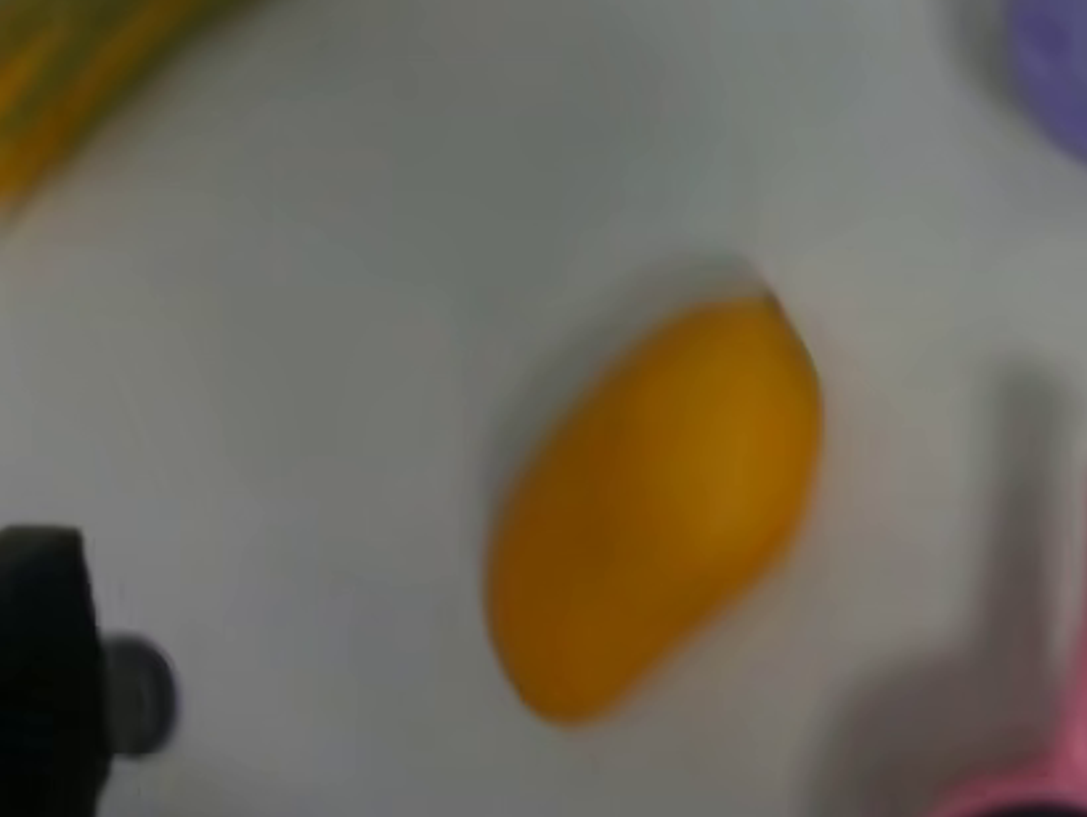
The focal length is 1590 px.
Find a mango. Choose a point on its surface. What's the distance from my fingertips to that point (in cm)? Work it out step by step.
Where the fingertips would meet: pixel (788, 663), depth ≈ 12.0 cm
Mango: pixel (658, 507), depth ≈ 39.5 cm
Ahead = object depth - fingertip depth = 39.5 - 12.0 = 27.5 cm
Right of the fingertips ≈ -2.1 cm
Down from the fingertips ≈ 3.2 cm
Distance = √(ahead² + right² + down²) = √(27.5² + (-2.1)² + 3.2²) = 27.8 cm
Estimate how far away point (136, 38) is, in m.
0.476
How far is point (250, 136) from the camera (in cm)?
49.3
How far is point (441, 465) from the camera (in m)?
0.472
